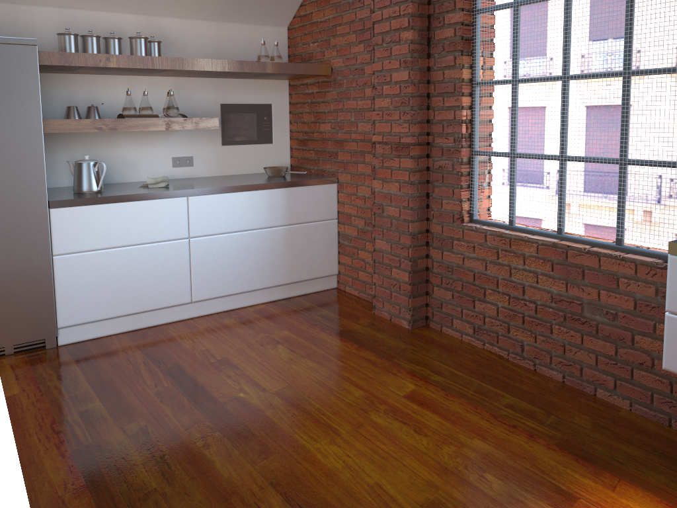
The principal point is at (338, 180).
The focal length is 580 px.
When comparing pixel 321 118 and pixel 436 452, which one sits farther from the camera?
pixel 321 118

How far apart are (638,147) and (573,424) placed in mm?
4200

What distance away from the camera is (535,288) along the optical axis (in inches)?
118

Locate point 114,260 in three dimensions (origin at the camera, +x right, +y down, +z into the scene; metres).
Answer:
(-1.36, 0.48, 3.54)

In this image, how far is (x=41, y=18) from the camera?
3.84 metres

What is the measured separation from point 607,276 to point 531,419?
28.6 inches

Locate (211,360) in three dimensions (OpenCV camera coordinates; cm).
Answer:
(-69, 99, 319)

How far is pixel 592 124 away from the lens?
20.4 ft

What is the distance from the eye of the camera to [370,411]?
8.63ft

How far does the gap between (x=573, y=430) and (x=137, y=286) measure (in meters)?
2.57

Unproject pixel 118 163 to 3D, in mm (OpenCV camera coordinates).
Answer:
(-1586, -123, 4197)

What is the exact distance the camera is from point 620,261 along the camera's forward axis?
102 inches

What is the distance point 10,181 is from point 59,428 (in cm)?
139

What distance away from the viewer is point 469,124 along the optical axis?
132 inches

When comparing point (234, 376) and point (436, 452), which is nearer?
point (436, 452)

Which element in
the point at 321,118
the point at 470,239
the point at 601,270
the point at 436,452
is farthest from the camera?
the point at 321,118

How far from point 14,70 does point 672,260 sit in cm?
326

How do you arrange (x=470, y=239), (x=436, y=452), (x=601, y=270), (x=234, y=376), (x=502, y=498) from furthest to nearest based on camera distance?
(x=470, y=239) → (x=234, y=376) → (x=601, y=270) → (x=436, y=452) → (x=502, y=498)

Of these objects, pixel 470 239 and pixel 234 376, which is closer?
pixel 234 376

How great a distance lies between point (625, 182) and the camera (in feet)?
8.68

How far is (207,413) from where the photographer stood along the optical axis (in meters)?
2.63

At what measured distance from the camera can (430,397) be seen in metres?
2.75

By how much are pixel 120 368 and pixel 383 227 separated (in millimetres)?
1755
